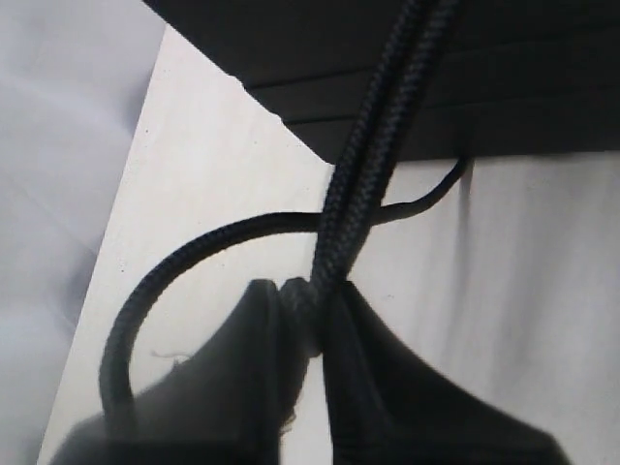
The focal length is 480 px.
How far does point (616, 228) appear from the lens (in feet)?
0.79

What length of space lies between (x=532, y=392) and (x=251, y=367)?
21.8cm

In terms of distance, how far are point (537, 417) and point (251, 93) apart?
21.9cm

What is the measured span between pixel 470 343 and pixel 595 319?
6.2cm

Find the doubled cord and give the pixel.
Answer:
[368, 165]

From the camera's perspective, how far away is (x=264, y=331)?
8.8cm

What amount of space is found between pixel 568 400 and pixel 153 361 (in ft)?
1.00

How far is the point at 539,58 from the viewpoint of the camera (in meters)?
0.18

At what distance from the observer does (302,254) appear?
1.138 feet

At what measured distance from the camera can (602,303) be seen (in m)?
0.24

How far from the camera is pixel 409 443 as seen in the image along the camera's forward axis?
2.06 inches

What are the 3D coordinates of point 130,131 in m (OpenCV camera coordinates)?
(-0.191, -0.086, 0.515)

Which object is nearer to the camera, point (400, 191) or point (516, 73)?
point (516, 73)

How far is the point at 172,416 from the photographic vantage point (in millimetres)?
58

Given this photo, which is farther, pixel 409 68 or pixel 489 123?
pixel 489 123

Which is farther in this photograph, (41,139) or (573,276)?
(41,139)

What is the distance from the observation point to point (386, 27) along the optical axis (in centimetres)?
18.1

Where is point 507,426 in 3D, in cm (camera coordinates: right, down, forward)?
(2.4, 2.6, 5.9)
